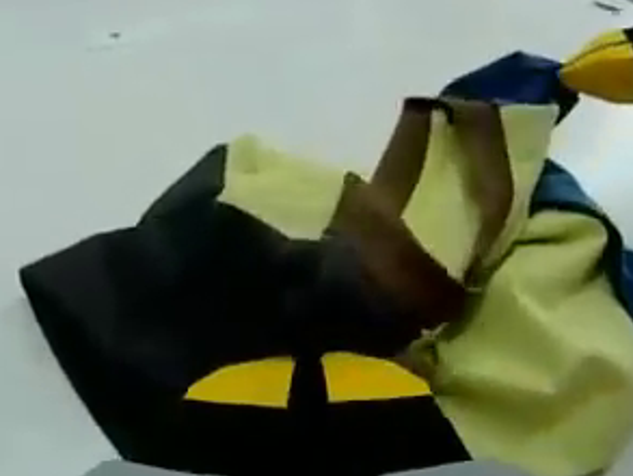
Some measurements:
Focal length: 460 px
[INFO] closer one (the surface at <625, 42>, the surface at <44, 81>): The surface at <625, 42>
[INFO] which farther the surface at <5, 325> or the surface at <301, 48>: The surface at <301, 48>
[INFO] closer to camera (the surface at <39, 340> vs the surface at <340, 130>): The surface at <39, 340>
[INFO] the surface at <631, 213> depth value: 28.4 cm
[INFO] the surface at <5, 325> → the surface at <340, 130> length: 23.5 cm
